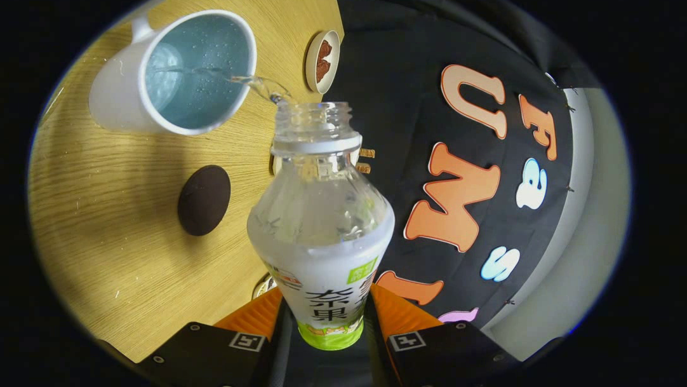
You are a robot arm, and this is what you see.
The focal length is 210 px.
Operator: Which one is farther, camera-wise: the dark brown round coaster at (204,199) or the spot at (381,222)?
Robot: The dark brown round coaster at (204,199)
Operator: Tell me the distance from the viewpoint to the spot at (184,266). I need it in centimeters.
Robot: Approx. 22.5 cm
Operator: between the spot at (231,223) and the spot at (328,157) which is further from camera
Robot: The spot at (231,223)
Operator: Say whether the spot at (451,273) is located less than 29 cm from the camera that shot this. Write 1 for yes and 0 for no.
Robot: 0
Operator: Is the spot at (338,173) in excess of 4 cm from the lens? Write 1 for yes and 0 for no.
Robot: 1
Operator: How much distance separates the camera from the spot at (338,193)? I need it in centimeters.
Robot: Approx. 7.4 cm
